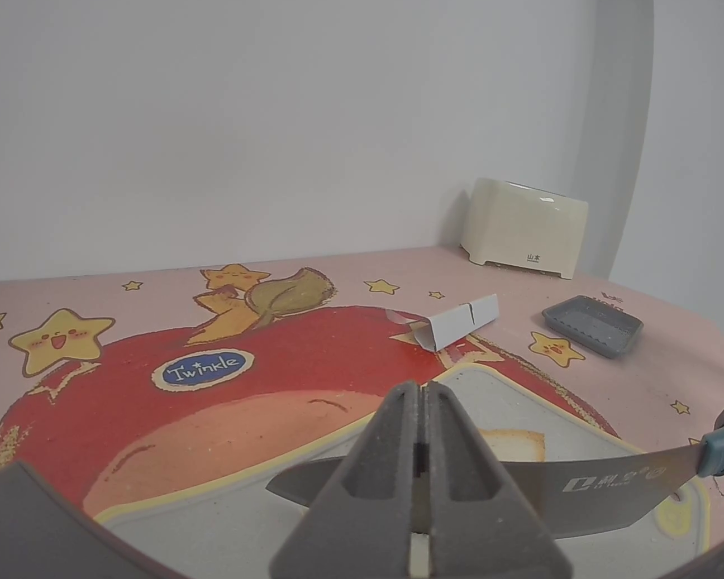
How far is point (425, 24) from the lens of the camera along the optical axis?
0.320m

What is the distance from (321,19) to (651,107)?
0.975 m

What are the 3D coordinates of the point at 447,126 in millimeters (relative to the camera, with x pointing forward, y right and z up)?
(435, 141, 279)

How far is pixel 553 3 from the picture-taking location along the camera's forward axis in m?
0.417

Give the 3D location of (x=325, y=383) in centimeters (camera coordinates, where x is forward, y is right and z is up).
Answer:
(17.4, -2.2, -5.6)

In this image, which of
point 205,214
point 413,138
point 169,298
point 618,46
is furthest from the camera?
point 618,46

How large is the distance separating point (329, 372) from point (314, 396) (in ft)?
0.076

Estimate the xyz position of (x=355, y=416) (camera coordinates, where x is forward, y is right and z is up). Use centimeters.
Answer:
(15.3, -0.5, -6.8)

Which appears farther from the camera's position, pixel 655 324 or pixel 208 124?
pixel 655 324

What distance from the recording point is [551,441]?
0.135m

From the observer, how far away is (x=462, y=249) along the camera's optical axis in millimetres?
539

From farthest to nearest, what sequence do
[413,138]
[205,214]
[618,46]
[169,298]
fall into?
[618,46]
[413,138]
[205,214]
[169,298]

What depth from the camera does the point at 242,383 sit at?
0.531 feet

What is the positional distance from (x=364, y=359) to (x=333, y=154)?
0.250 metres

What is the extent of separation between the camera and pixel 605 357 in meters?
0.221

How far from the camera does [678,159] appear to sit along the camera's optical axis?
19.23 inches

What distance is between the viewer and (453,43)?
365 mm

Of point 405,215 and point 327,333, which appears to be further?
point 405,215

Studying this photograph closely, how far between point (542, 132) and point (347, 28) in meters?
0.649

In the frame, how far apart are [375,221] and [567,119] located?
748 mm

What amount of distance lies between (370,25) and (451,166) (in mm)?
280

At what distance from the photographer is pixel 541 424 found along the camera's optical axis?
148mm

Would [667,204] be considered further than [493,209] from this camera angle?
Yes
